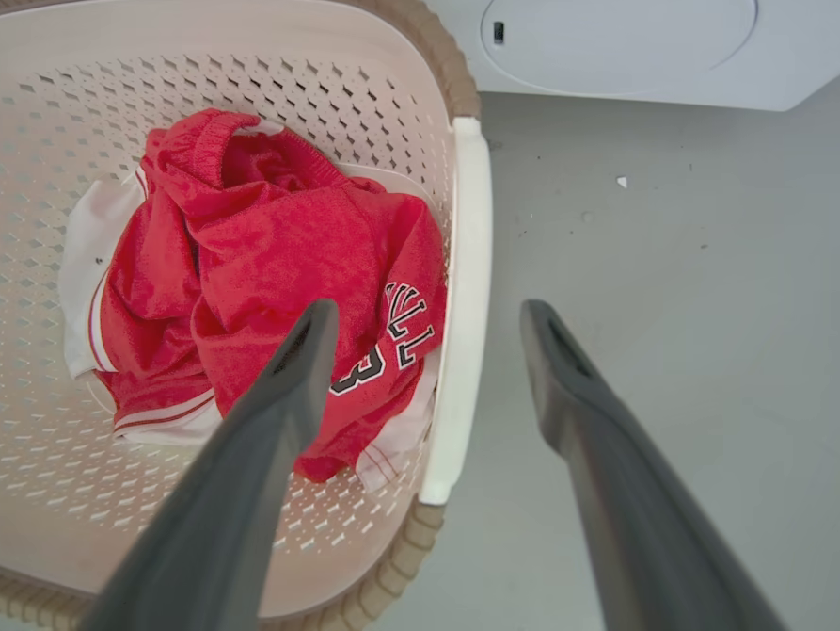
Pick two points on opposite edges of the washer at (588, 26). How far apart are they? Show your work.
True size ~ 12.2 cm
Edge pixels: (483, 26), (752, 26)
Size in pixels = 752 - 483 = 269 px
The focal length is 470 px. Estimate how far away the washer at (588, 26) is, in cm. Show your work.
Distance = focal length * true size / size in pixels = 470 * 12.2 / 269 = 21.3 cm
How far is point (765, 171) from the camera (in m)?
0.29
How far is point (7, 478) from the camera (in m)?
0.23
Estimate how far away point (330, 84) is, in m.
0.24
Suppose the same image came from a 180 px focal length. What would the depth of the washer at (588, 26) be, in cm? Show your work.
Distance = focal length * true size / size in pixels = 180 * 12.2 / 269 = 8.2 cm
